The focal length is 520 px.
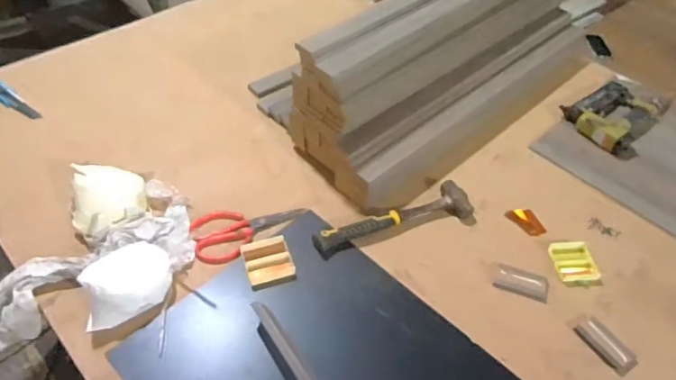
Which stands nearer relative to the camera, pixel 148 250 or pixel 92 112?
pixel 148 250

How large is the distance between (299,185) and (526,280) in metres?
0.400

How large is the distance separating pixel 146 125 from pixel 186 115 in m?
0.079

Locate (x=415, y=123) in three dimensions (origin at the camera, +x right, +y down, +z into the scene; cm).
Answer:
(13.7, -11.8, 92.7)

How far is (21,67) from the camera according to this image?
3.538 ft

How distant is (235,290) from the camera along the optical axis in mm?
773

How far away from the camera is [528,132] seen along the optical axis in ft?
3.346

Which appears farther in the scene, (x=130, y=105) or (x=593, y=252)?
(x=130, y=105)

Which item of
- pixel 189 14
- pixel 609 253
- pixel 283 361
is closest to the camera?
pixel 283 361

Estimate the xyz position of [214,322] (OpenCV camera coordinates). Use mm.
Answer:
(-172, 186, 731)

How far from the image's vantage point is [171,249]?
0.787 m

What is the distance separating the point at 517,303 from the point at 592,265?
0.155m

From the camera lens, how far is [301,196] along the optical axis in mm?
906

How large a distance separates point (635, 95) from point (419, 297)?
0.695m

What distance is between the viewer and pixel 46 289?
730 millimetres

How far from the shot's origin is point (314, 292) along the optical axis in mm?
777

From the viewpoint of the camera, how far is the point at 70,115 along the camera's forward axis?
3.323 feet

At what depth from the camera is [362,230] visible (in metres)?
0.828

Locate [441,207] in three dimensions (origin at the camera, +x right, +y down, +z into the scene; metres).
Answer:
(0.174, 0.030, 0.881)

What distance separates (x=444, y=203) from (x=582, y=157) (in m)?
0.315

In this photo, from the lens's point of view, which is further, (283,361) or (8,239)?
(8,239)

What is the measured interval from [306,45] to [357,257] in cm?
34.2

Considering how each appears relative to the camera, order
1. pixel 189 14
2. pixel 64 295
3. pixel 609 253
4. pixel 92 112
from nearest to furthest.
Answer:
pixel 64 295 → pixel 609 253 → pixel 92 112 → pixel 189 14
